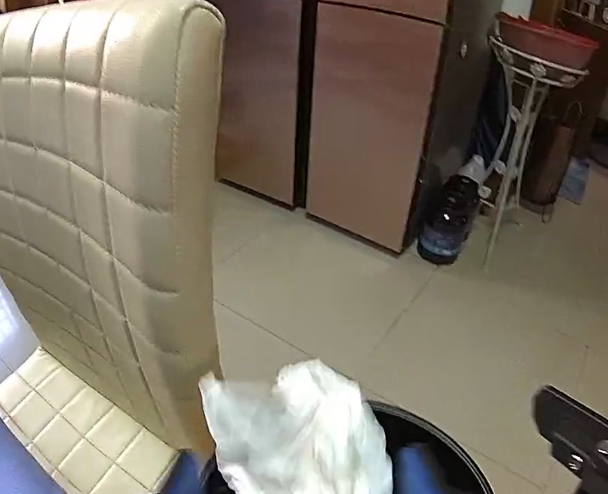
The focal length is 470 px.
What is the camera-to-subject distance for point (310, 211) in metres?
1.697

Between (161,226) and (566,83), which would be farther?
(566,83)

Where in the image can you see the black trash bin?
(460, 489)

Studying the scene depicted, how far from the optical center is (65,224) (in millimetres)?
378

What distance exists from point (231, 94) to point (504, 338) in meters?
1.240

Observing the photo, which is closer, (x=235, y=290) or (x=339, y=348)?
(x=339, y=348)

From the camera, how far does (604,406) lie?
1126 millimetres

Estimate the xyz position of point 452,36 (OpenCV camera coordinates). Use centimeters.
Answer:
(39.9, -59.5, 114.7)

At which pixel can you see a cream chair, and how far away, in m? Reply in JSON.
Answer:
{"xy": [97, 186], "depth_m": 0.310}

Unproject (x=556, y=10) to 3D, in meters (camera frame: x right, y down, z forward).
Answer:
(0.906, -0.924, 1.379)

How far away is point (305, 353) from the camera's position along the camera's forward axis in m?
1.236

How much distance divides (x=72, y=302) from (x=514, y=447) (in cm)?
107.2

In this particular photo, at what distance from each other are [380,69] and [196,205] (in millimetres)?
1118

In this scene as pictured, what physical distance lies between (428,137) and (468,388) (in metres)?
0.718

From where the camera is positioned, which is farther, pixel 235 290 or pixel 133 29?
pixel 235 290

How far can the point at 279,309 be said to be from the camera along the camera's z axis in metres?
1.366

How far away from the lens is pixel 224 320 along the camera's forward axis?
4.329ft

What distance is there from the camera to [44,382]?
0.604 m

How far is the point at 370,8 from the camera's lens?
3.837 ft
